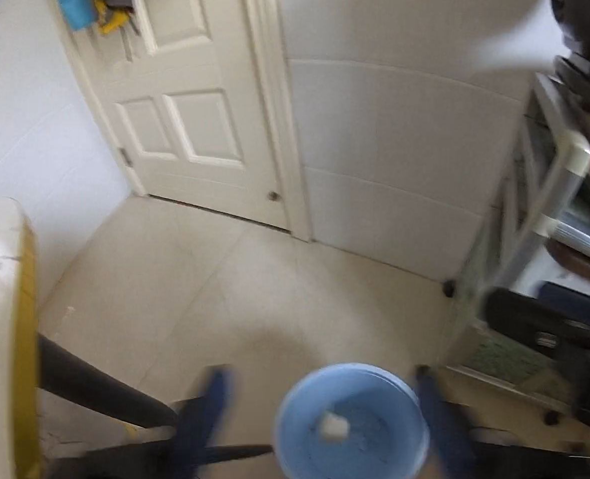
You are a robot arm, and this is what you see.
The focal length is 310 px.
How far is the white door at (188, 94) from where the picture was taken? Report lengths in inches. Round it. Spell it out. Thirty-three inches.
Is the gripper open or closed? The gripper is open.
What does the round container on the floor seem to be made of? It seems to be made of plastic.
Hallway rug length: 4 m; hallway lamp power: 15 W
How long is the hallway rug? The hallway rug is 4 m long.
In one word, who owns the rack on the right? Unknown
